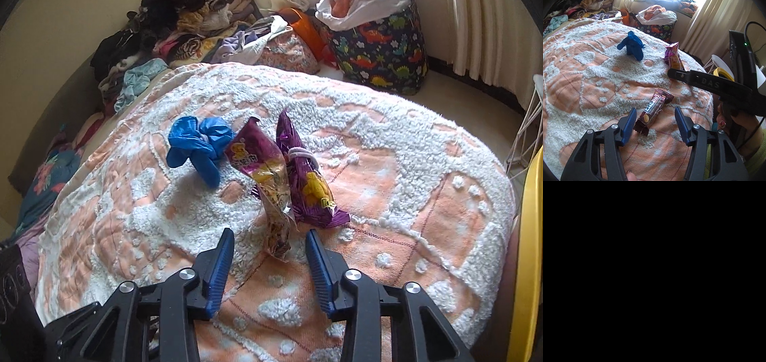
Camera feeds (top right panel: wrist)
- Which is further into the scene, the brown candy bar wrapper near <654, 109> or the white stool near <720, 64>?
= white stool
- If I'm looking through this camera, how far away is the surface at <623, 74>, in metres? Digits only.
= 0.152
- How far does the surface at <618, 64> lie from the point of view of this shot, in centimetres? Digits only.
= 16.3
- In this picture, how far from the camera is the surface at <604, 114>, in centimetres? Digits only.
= 10.4
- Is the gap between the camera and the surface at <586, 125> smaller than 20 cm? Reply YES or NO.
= YES.
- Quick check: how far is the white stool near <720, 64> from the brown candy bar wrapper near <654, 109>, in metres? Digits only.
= 0.844
